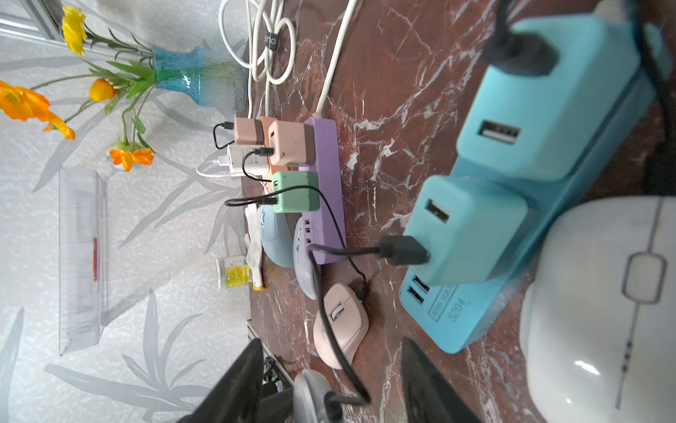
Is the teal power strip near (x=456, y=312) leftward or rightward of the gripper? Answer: right
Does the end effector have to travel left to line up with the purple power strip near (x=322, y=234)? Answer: yes
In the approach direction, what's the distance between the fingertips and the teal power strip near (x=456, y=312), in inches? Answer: 1.5 inches
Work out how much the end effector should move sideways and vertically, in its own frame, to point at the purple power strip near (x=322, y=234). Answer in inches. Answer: 0.4 inches to the left / 2.0 inches down
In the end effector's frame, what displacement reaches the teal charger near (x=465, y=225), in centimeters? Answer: 5.1 centimeters to the right / 4.3 centimeters up / 1.7 centimeters forward
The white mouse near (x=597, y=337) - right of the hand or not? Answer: yes
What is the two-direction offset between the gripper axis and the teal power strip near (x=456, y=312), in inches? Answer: 2.9 inches to the right / 0.9 inches down
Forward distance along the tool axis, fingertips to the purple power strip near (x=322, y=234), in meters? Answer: 0.165 meters
